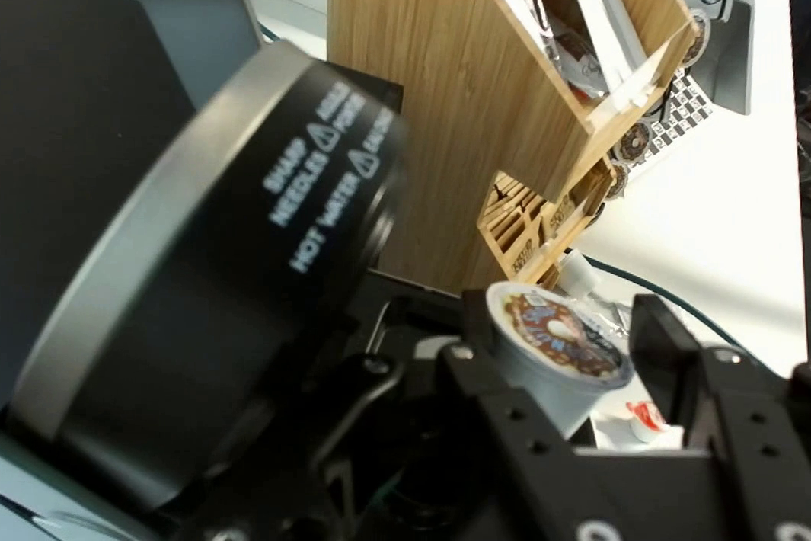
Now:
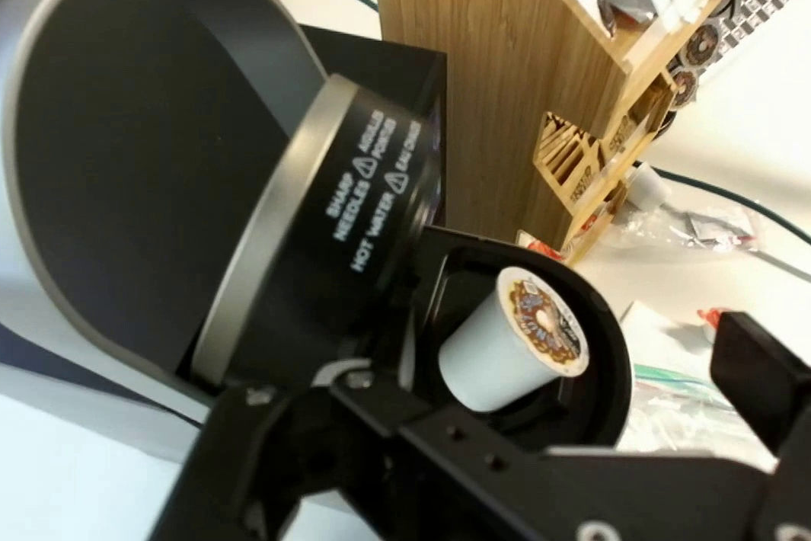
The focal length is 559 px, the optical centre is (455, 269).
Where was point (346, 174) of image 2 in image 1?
[297, 141]
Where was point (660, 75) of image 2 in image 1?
[603, 158]
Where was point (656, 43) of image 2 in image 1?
[608, 117]
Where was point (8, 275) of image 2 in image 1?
out of view
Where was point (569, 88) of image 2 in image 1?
[526, 146]
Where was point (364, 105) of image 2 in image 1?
[323, 76]
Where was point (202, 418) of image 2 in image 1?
[22, 493]
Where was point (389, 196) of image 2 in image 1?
[353, 178]
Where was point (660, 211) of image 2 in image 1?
[588, 299]
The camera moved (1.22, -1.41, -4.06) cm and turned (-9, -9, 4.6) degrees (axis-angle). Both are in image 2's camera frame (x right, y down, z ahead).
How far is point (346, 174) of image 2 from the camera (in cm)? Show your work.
In image 1: (297, 141)
Lens distortion: small
With the camera's turn undone = (297, 141) rotated by (9, 9, -4.6) degrees = (370, 60)
Disparity in y = 60 − 174 = -114 px
Pixels from centre = 60 − 269 = -209 px
Depth = (focal length × move down − pixels from centre × move ahead) / disparity = (559 × (-1.41) − (-209) × (-4.06)) / (-114) = (-788.19 − 848.54) / (-114) = -1636.73 / (-114) = 14.4 cm
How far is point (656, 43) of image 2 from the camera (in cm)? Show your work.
In image 1: (608, 117)
Lens distortion: small
With the camera's turn undone = (608, 117) rotated by (9, 9, -4.6) degrees = (702, -12)
Disparity in y = -12 − 43 = -55 px
Pixels from centre = -12 − 269 = -281 px
Depth = (focal length × move down − pixels from centre × move ahead) / disparity = (559 × (-1.41) − (-281) × (-4.06)) / (-55) = (-788.19 − 1140.86) / (-55) = -1929.05 / (-55) = 35.1 cm
